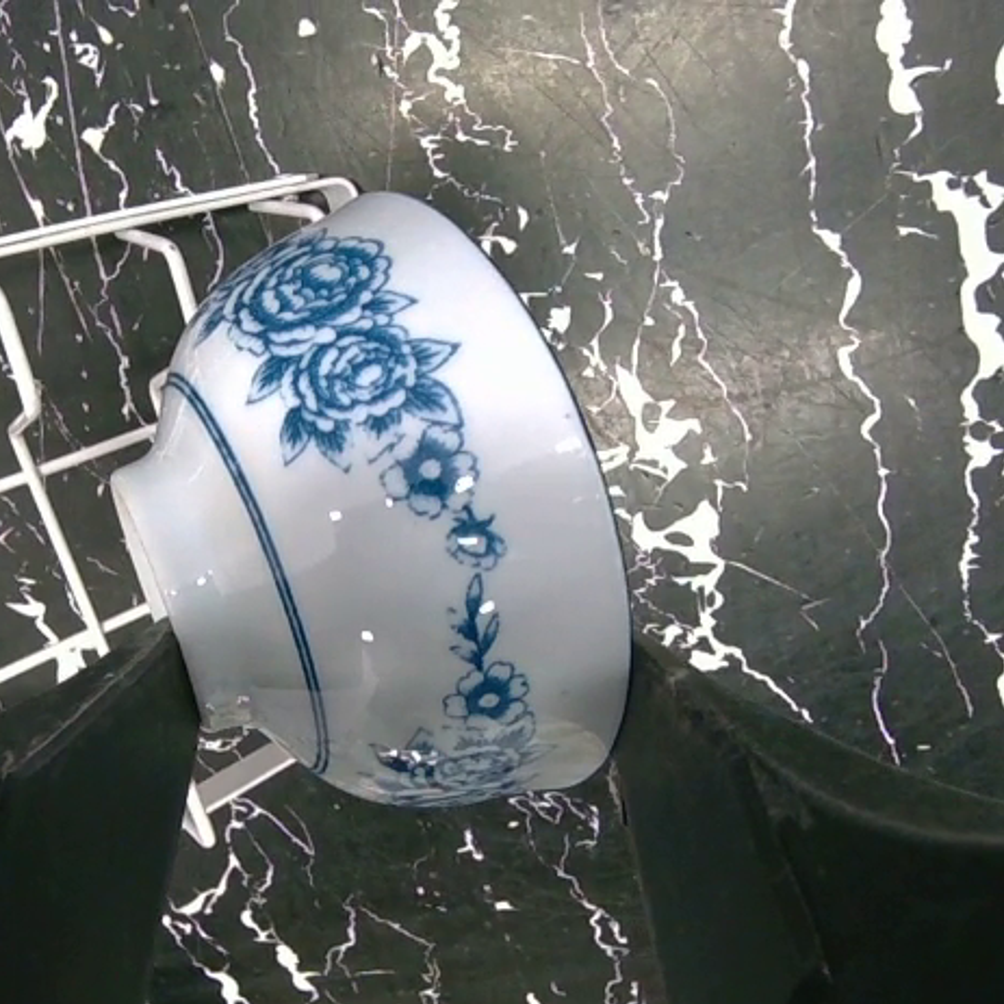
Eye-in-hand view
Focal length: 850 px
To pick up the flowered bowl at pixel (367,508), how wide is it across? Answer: It measures about 71 millimeters.
